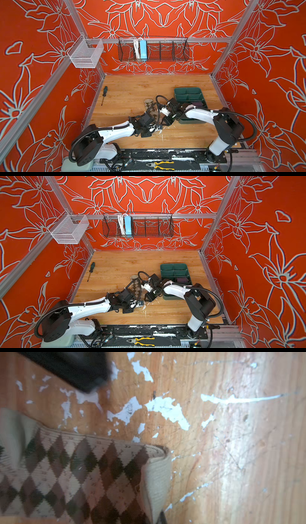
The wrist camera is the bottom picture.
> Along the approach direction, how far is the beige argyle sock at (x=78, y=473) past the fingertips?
3.1 centimeters from the fingertips.
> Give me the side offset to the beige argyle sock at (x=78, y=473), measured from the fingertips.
Should be 6.6 centimeters to the left.
